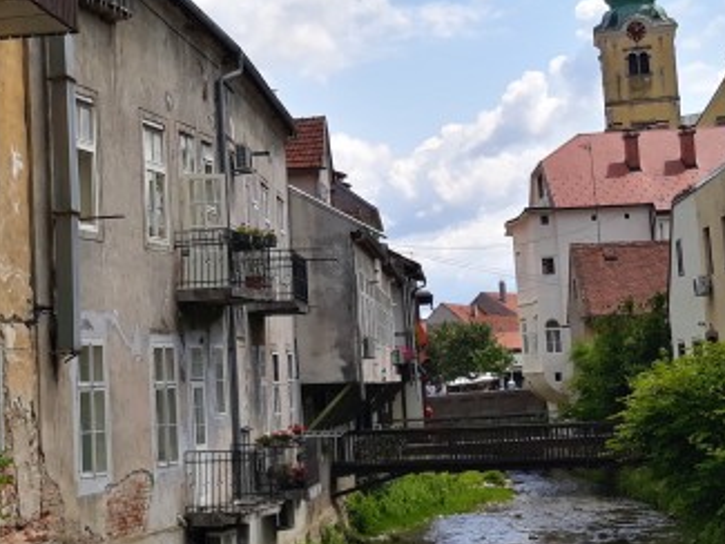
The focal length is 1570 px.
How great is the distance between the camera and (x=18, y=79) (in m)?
18.1

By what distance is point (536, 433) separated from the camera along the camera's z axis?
30227mm

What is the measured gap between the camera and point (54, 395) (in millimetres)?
18269

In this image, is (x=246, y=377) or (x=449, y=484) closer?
(x=246, y=377)

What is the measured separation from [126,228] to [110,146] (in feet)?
3.75

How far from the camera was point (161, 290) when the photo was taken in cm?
2257

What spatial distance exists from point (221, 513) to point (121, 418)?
324cm

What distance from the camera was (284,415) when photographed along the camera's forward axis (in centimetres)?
3227

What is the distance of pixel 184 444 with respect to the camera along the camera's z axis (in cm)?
2315

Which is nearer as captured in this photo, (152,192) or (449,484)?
(152,192)

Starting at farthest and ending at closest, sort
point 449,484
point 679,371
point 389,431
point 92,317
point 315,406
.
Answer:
point 449,484 → point 315,406 → point 389,431 → point 679,371 → point 92,317

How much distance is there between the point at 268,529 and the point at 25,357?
424 inches

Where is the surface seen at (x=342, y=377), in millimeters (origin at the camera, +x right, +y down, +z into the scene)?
(-484, 2383, 35887)

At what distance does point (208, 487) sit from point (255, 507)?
31.4 inches

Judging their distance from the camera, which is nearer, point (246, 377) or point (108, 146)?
point (108, 146)

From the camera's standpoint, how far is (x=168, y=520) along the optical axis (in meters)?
22.1

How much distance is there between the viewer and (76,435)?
18.8m

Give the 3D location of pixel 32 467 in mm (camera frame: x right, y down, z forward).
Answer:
(-3683, 2181, 17430)

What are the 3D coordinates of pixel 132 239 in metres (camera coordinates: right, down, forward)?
(-3.14, -0.44, 21.33)

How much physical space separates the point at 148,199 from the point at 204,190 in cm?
251

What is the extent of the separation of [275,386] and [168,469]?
30.5 feet

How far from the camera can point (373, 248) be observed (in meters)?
42.1

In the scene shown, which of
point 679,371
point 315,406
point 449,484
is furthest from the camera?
point 449,484
